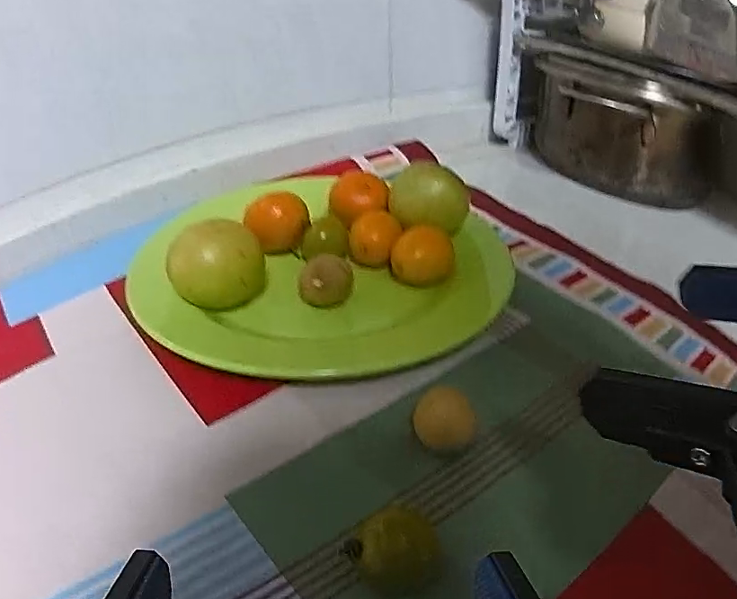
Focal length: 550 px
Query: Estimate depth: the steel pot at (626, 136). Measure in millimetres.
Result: 433 mm.
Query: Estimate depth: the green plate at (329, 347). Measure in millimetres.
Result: 250 mm.
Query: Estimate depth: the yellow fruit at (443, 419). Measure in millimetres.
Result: 208 mm.
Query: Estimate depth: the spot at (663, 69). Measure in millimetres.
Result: 388 mm.
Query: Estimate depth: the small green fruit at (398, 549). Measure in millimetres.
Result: 156 mm.
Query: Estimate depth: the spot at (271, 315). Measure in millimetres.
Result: 289 mm.
